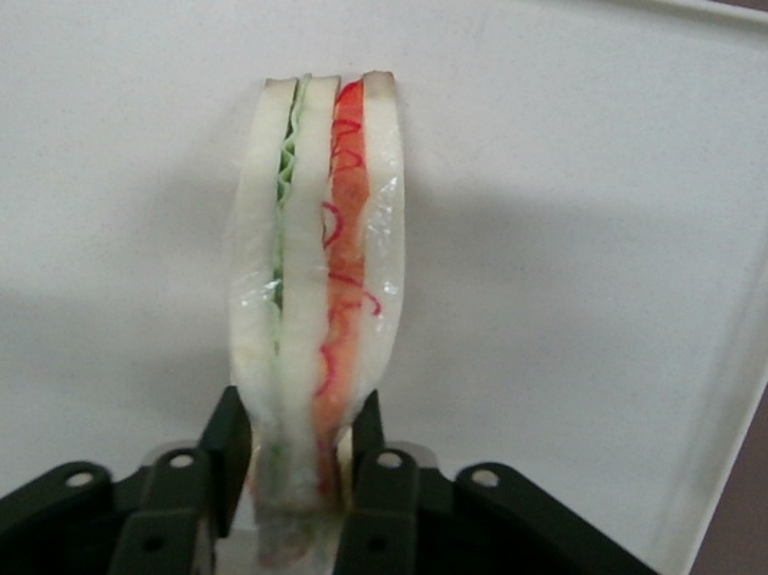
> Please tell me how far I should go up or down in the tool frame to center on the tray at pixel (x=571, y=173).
6.8 cm up
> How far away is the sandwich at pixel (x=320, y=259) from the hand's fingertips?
5.1 cm
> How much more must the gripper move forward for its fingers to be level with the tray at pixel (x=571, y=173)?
6.0 cm
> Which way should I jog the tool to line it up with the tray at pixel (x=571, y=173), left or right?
right
